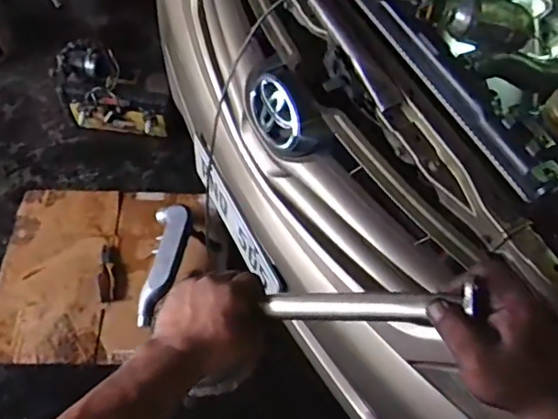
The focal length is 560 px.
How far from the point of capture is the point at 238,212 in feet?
3.616

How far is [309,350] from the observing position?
1.157 m

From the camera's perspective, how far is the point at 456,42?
0.877 metres

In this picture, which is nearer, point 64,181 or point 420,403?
point 420,403

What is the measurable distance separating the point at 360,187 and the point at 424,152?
10.6cm

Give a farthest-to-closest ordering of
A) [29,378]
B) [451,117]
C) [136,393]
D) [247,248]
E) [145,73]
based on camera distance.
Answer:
[145,73] > [29,378] > [247,248] > [451,117] > [136,393]

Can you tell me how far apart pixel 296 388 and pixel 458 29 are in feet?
2.778

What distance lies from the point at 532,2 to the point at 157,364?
818mm

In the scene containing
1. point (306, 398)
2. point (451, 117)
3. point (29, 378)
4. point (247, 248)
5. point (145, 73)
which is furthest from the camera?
point (145, 73)

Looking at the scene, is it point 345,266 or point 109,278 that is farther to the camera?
point 109,278

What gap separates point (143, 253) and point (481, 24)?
1.189 m

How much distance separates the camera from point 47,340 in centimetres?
153.0

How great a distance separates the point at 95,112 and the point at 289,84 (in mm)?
1098

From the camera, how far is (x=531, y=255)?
2.337ft

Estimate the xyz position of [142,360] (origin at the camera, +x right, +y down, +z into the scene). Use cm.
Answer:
(-11.8, 13.1, 48.6)

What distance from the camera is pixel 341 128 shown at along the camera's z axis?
2.798 ft

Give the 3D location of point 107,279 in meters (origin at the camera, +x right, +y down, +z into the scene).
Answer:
(-0.493, 0.202, 1.610)

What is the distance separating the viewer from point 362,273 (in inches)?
33.46

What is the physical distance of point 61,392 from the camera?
4.831 ft

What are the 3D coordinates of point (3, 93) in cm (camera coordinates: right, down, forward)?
(-96.2, -40.5, 195.0)

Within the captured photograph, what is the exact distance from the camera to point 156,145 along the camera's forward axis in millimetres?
1857

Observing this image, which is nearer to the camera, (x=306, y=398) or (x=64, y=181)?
(x=306, y=398)

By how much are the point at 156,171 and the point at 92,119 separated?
10.55 inches
